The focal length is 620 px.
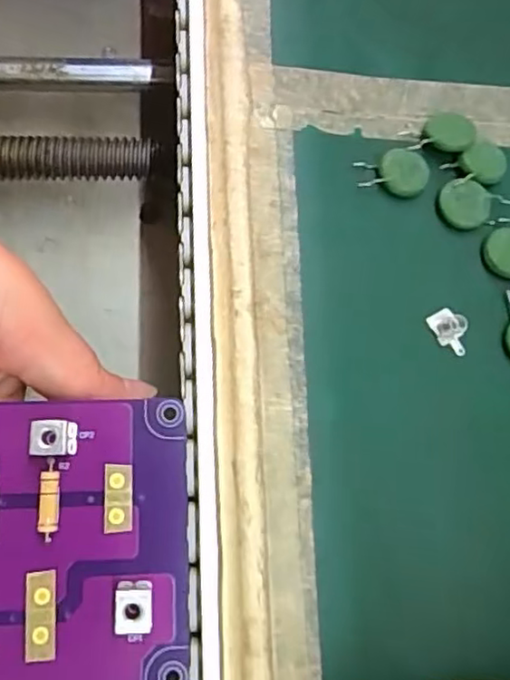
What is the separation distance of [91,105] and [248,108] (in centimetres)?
16.3

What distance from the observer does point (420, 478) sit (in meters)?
0.19

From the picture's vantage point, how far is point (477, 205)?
0.21 meters

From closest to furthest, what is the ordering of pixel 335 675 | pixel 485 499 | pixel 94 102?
pixel 335 675 → pixel 485 499 → pixel 94 102

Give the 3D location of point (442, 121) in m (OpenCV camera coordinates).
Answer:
(0.064, -0.076, 0.213)

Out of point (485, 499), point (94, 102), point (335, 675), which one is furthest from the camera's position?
point (94, 102)

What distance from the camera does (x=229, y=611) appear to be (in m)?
0.18

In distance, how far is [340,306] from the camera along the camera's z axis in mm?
199

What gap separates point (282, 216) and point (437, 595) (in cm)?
12.1

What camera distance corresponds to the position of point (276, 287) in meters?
0.19

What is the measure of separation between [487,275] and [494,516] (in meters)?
0.07

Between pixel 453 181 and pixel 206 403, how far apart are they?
11.0 centimetres

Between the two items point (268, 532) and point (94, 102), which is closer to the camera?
point (268, 532)

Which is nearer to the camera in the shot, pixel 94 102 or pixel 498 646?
pixel 498 646

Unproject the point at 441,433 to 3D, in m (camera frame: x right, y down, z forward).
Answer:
(0.057, 0.028, 0.198)

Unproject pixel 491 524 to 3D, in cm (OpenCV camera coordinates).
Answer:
(7.0, 5.4, 19.5)

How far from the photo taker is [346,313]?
20.0cm

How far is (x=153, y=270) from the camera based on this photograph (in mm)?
313

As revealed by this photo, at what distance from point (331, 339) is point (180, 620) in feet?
0.31

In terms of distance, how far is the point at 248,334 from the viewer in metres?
0.19

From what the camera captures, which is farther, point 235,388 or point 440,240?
point 440,240

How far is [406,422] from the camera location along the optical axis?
0.20 m

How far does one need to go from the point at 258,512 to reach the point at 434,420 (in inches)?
2.44
